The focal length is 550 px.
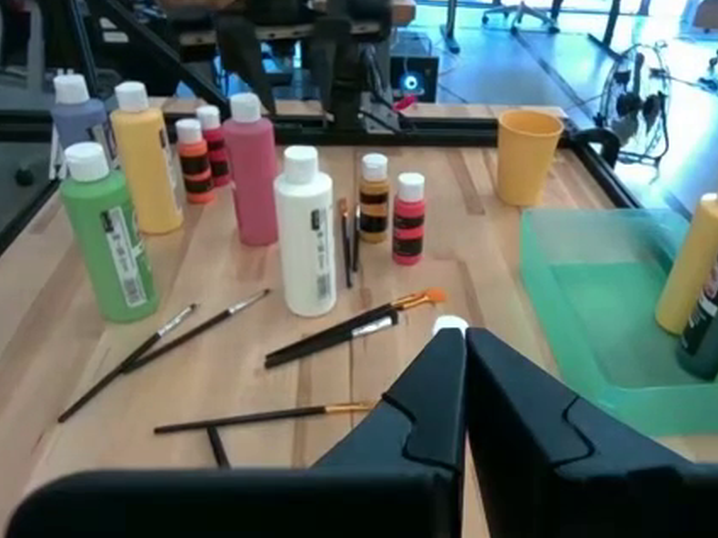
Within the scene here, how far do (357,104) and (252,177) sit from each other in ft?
1.021

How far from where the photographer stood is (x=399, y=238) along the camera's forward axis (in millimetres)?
584

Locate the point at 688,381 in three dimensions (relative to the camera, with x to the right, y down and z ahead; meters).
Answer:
(0.296, 0.101, 0.463)

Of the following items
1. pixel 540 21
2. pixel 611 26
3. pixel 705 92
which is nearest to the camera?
pixel 705 92

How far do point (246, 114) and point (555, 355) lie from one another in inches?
14.76

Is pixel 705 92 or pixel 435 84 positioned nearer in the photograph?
pixel 435 84

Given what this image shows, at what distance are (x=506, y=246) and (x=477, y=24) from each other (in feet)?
15.128

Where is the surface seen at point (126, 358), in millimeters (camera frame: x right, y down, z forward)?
(-196, 76, 490)

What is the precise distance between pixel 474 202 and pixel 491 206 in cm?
2.3

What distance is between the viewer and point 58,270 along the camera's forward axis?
0.595 meters

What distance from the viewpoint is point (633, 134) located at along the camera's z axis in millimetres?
2446

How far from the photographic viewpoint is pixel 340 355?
0.495 metres

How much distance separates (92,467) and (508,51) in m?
4.225

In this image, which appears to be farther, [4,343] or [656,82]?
[656,82]

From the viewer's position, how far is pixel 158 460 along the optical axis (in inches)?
16.29

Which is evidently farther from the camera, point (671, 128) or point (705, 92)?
point (705, 92)

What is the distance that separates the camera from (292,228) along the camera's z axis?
0.475m

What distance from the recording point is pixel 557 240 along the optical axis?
58.3cm

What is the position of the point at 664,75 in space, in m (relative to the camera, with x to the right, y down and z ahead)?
(1.460, -0.927, 2.453)

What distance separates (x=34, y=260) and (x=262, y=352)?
0.937 feet

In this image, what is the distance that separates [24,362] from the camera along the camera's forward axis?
1.614 ft

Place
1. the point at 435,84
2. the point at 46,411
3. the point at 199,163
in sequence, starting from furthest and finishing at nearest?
the point at 435,84 → the point at 199,163 → the point at 46,411

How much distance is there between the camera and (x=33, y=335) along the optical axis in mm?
518
